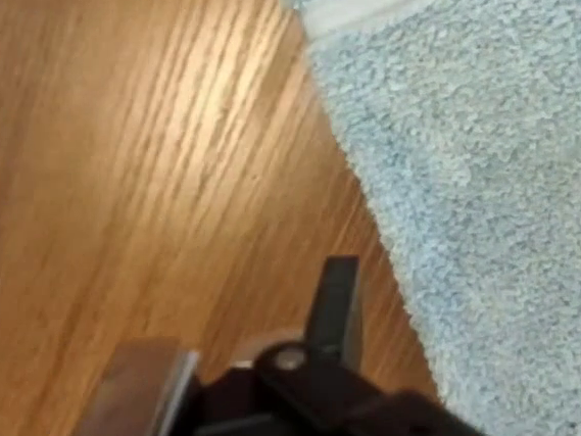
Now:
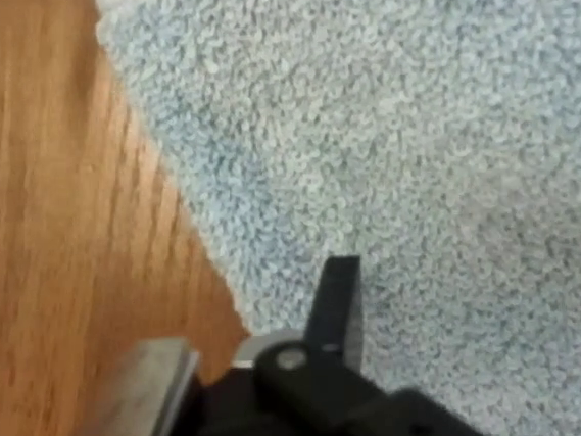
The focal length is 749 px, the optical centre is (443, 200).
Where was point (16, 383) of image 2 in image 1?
[149, 330]
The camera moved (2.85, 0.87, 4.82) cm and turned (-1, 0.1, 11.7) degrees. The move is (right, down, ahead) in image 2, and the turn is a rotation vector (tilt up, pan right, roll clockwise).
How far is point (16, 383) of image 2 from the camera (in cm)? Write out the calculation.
Match in image 1: (149, 330)
Lens distortion: small
Without the rotation = (149, 330) rotated by (1, -0.1, -11.7) degrees = (180, 374)
Shift in x = 180 - 16 = 164 px
Pixels from centre = 180 - 443 = -263 px
Depth = (focal length · move right - pixels from centre · move ahead) / shift = (749 · 2.85 - (-263) · 4.82) / 164 = (2134.65 - (-1267.66)) / 164 = 3402.31 / 164 = 20.7 cm
